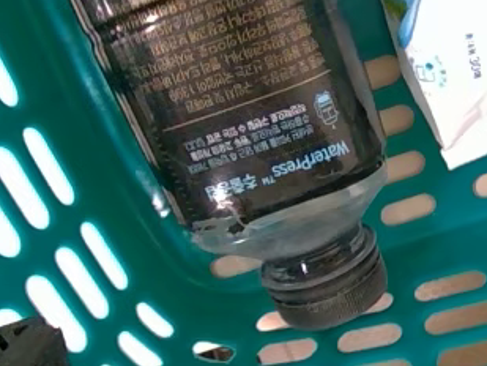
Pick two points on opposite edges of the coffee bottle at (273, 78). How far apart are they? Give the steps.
True size ≈ 6.0 cm
Edges: (137, 137), (352, 45)
Size in the image = √((352 - 137)² + (137 - 45)²) = 234 px
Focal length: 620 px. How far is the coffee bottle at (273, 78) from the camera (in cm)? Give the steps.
Depth = focal length · true size / size in the image = 620 · 6.0 / 234 = 15.9 cm
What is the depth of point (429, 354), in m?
0.196
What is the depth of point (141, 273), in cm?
22.2
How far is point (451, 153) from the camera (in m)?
0.205
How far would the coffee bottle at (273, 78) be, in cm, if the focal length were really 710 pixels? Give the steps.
Depth = focal length · true size / size in the image = 710 · 6.0 / 234 = 18.2 cm
